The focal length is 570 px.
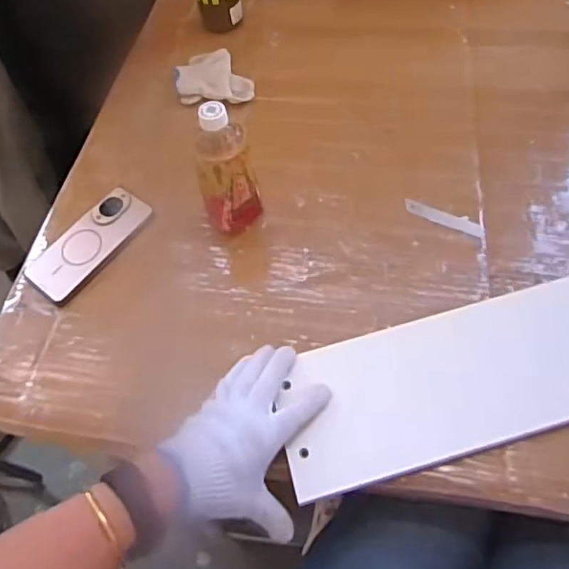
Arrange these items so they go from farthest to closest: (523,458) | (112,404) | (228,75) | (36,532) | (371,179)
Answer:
(228,75) > (371,179) > (112,404) > (523,458) > (36,532)

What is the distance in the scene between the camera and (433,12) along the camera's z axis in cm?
90.2

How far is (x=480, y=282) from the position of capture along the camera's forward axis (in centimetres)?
65.7

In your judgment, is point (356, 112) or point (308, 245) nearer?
point (308, 245)

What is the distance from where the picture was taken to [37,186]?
51.06 inches

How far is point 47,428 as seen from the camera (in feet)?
2.076

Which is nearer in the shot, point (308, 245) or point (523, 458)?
point (523, 458)

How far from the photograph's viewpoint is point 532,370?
1.973ft

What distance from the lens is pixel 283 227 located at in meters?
0.720

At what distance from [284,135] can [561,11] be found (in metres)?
0.538

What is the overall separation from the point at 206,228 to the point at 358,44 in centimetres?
43.3

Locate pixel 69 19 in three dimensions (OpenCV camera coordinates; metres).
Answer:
(-0.593, -0.729, 1.416)

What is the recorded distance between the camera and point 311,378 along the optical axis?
24.27 inches

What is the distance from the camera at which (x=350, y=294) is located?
0.669 m

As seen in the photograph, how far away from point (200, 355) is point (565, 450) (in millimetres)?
364

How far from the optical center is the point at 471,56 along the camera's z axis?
0.843m

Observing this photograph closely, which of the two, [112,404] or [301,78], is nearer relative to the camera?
[112,404]

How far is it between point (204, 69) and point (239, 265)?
0.354 metres

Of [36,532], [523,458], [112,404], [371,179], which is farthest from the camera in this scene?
[371,179]

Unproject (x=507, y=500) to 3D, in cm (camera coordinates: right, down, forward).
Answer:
(19.7, 17.9, 57.1)

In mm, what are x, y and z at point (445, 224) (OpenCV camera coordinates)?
(198, -81, 705)

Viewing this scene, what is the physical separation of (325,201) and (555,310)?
11.33 inches

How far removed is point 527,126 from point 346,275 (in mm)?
359
